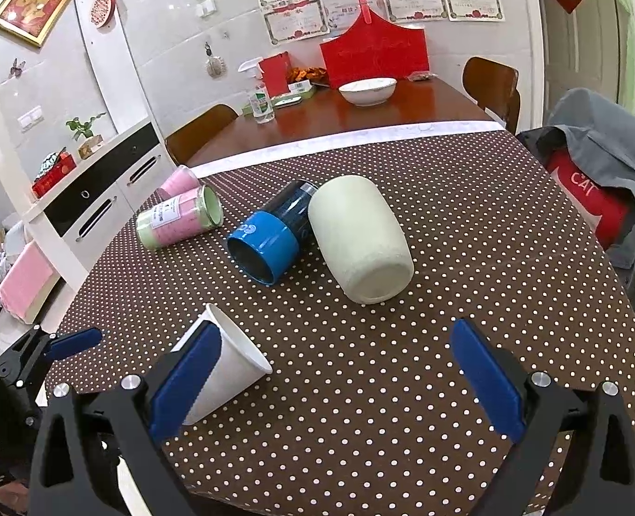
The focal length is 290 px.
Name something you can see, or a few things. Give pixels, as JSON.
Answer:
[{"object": "cup", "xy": [225, 364]}, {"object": "grey jacket", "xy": [613, 173]}]

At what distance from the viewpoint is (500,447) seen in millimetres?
131

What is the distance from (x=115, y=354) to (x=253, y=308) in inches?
8.05

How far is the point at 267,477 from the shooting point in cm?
16.1

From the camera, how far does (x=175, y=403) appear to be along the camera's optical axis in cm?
7.6

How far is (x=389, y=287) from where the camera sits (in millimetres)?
231

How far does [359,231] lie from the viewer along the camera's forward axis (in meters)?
0.226

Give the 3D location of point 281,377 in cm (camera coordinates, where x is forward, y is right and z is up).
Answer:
(22.2, -3.1, -9.9)

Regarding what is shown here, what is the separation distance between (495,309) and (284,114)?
0.871 m

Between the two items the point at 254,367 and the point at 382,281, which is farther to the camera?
the point at 382,281

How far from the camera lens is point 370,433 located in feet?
0.561

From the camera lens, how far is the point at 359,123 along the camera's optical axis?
60.0 cm

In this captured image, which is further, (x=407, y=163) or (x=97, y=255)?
(x=97, y=255)

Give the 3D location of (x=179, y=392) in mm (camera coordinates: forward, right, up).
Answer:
(79, -46, -44)

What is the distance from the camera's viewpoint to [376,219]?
0.229m

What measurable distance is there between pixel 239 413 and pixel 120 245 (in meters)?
0.462

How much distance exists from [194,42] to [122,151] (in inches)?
26.51

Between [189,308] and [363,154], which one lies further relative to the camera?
[363,154]
